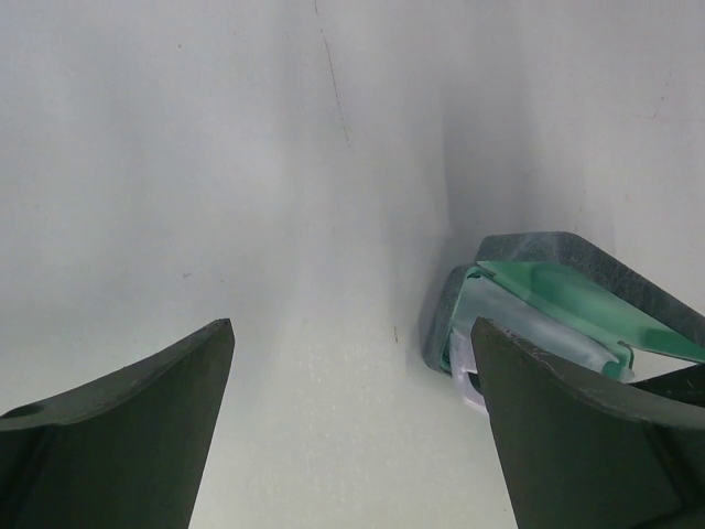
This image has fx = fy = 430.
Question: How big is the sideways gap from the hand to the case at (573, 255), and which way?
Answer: right 0.100 m

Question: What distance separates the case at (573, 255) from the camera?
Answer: 0.193 m

